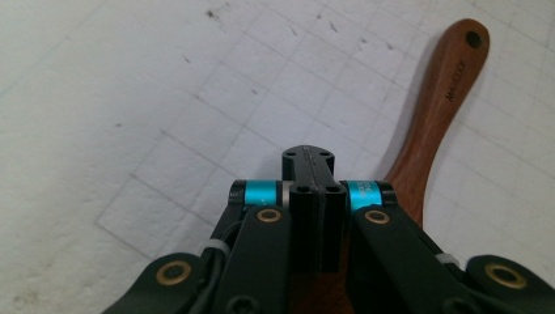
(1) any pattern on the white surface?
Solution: Yes, it has a faint grid of thin lines, plus some small dark marks.
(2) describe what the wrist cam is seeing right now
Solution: A black gripper with blue and brass-coloured parts is over a brown wooden utensil lying on a white surface with faint grid lines.
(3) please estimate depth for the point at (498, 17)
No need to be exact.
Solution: 164 mm
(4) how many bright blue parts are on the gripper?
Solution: There are two bright blue parts on the gripper.
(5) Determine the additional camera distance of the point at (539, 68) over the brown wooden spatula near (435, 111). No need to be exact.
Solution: 41 mm
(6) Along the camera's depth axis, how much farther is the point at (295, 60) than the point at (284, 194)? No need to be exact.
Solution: 55 mm
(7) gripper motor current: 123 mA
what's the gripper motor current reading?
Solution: The gripper motor current reads 123 mA.
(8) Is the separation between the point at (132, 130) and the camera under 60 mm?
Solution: no
